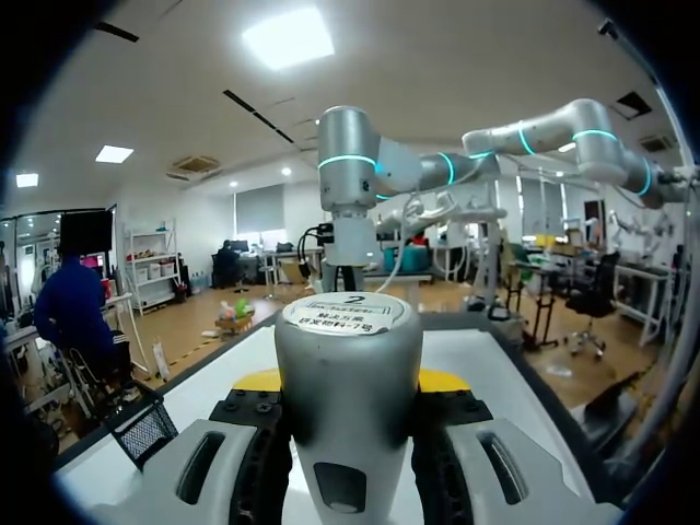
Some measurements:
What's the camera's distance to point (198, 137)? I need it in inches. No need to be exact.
90 in

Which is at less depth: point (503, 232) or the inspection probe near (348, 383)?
the inspection probe near (348, 383)

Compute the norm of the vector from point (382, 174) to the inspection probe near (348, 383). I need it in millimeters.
396 mm

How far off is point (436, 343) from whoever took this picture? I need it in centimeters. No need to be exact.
47 cm

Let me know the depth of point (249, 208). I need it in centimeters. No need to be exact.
517 cm

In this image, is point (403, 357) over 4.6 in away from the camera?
no

